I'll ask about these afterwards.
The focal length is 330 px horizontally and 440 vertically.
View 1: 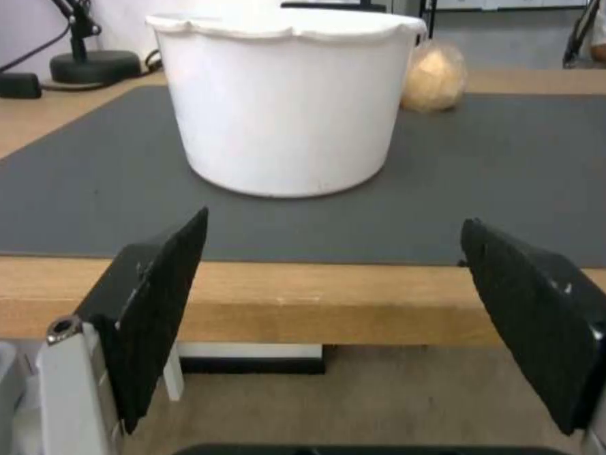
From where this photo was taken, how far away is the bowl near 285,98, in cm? 22.3 centimetres.
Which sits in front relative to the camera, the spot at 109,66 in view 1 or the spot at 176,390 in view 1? The spot at 109,66 in view 1.
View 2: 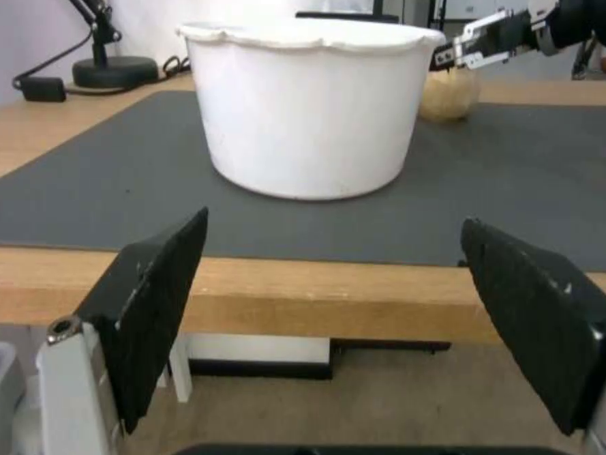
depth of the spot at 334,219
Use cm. 26.2 centimetres.
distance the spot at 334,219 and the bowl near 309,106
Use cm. 6.9 centimetres.
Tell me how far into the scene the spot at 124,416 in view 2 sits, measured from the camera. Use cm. 8.0 centimetres.
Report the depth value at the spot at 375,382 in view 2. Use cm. 111.1 centimetres.
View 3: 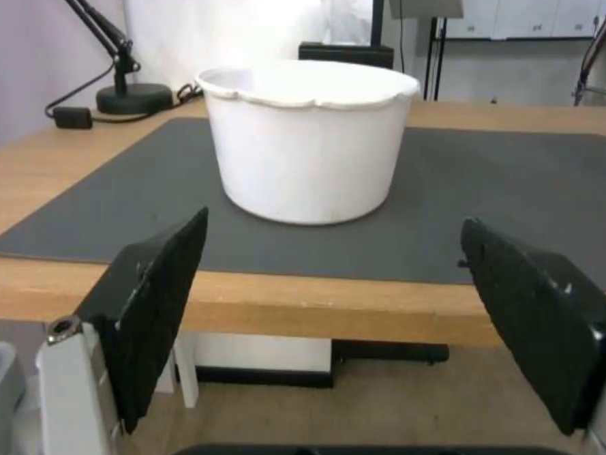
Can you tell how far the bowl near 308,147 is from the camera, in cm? 28.6 centimetres.
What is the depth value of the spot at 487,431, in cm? 104.1 centimetres.
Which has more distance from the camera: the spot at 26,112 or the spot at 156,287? The spot at 26,112.
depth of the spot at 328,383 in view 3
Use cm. 116.1 centimetres.
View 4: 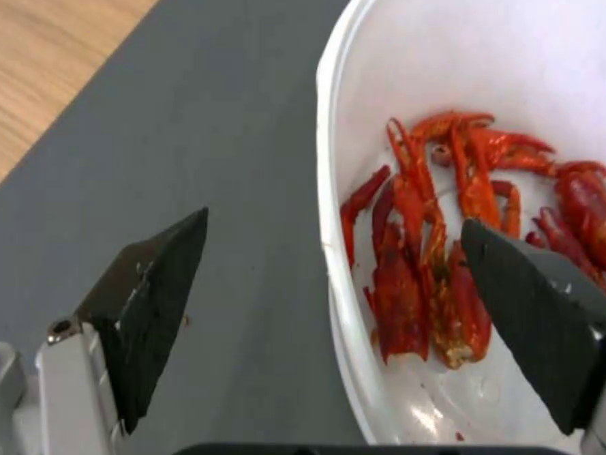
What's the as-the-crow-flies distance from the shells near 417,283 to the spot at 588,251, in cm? 10.9 centimetres.
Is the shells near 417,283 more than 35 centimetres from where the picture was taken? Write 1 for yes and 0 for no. 0
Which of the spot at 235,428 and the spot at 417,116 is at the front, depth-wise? The spot at 235,428.
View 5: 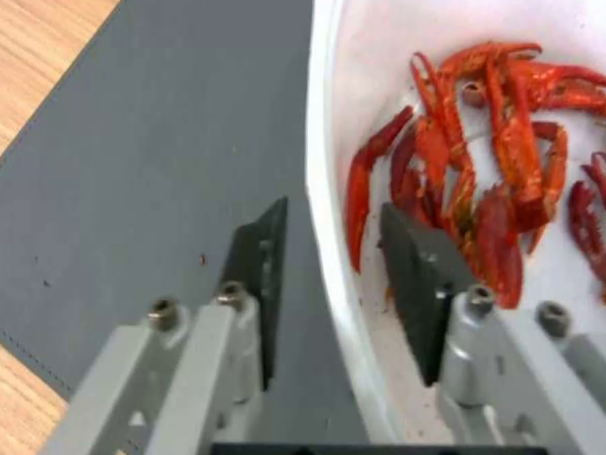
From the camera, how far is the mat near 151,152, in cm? 19.3 centimetres.
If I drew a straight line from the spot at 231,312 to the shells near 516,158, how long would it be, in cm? 15.1 centimetres.
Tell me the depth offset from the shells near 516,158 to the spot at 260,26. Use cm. 6.0 centimetres.
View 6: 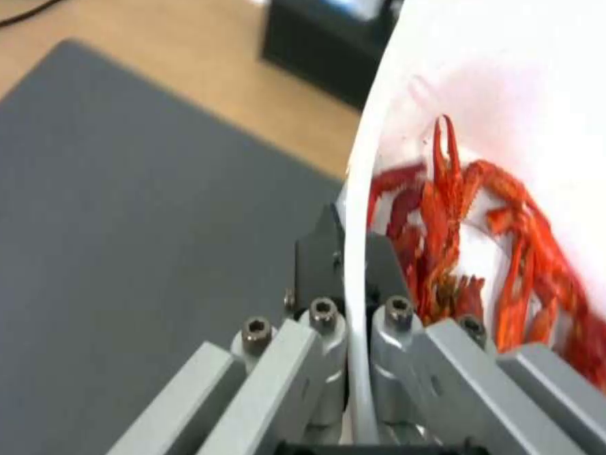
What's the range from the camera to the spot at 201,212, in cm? 40.0 centimetres.
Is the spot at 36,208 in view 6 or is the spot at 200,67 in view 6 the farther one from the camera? The spot at 200,67 in view 6.
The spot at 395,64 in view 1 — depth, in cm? 24.7 centimetres.
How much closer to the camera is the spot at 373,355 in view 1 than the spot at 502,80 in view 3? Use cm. 166.0 centimetres.
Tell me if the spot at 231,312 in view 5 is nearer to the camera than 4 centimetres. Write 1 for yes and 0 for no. 0
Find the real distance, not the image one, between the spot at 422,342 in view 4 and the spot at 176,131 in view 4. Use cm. 17.5 centimetres.
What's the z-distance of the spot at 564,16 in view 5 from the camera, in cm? 17.1 centimetres.
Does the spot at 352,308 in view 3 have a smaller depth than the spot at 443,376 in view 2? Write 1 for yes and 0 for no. 1
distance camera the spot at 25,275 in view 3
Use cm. 26.6 centimetres.
